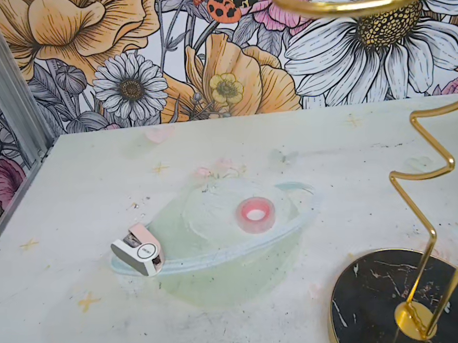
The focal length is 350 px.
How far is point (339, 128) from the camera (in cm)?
58.5
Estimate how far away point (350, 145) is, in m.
0.549
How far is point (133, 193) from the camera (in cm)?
51.0
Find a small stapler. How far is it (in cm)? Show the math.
Location: (138, 249)
Edges: (125, 236), (160, 271)
Size in pixels = sqrt((160 - 125)^2 + (271 - 236)^2) = 49 px
Real size: about 5.7 cm
Distance = focal length * real size / size in pixels = 350 * 5.7 / 49 = 40.7 cm
